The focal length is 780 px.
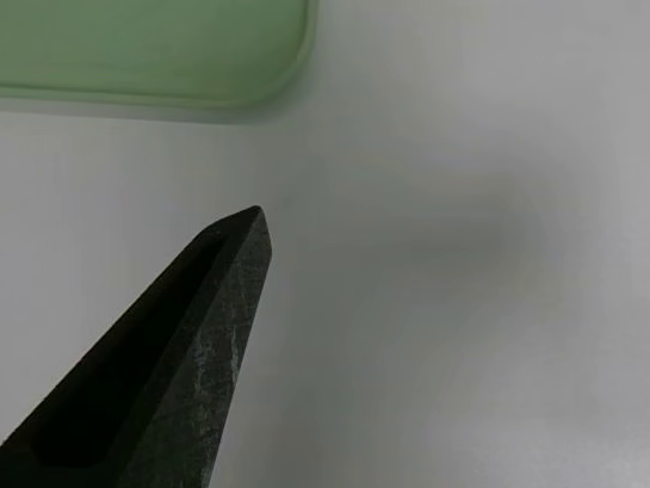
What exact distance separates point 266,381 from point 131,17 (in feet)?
0.50

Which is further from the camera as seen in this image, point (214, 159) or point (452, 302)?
point (214, 159)

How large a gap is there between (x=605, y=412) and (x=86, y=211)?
0.21m

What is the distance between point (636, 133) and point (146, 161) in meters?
0.19

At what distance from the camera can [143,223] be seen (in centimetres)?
32.1

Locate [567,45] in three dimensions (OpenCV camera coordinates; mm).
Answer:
(94, -78, 291)

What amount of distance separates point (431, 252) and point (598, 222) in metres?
0.07

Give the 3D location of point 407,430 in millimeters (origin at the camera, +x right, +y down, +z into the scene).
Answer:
(31, 70, 291)

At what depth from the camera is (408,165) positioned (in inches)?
11.83

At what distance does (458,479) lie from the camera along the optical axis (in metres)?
0.28

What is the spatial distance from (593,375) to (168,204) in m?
0.18

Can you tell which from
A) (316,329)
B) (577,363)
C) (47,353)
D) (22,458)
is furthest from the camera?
(47,353)

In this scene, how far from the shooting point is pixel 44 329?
12.81 inches

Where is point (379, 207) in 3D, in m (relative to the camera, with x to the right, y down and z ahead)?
(0.022, -0.014, 0.301)

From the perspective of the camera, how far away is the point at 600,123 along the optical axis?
286mm

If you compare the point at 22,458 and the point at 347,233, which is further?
the point at 347,233

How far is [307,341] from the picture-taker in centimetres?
30.2

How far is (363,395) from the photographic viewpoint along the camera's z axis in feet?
0.97

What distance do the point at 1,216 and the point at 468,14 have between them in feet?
0.65

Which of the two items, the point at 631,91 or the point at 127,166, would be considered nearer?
the point at 631,91

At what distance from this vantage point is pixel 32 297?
1.075 ft

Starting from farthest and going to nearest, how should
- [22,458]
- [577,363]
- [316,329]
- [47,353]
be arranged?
[47,353] > [316,329] > [577,363] > [22,458]

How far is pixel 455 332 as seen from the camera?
0.952 ft
